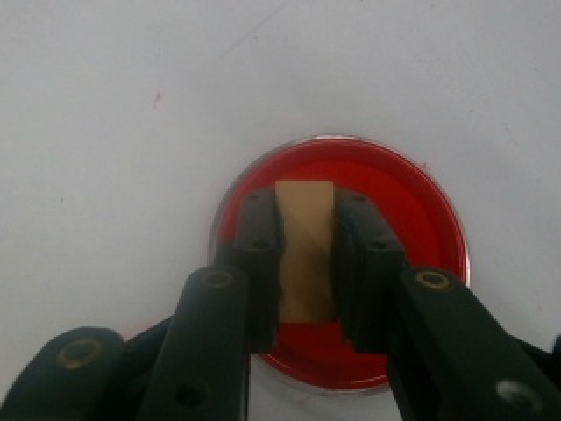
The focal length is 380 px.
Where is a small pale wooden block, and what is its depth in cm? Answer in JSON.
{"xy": [304, 197], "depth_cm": 9.7}
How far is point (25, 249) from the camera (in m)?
0.13
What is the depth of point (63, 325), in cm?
12.4
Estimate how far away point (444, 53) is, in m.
0.15
